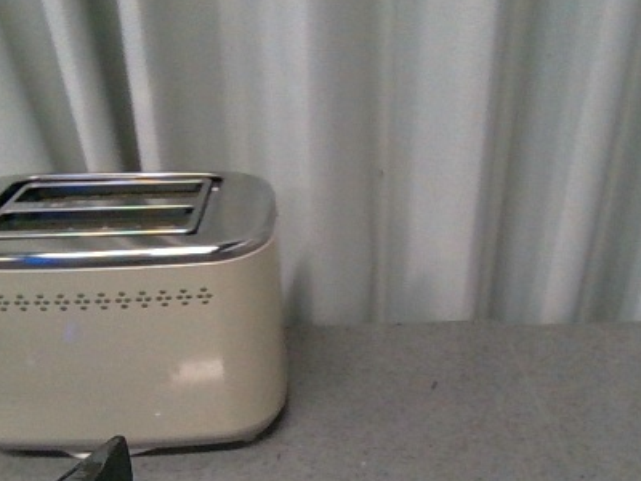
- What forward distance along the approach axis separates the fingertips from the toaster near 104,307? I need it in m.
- I'd say 0.293 meters.
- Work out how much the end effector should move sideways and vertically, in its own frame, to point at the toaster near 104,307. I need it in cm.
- Move 15.8 centimeters left and 14.1 centimeters down.
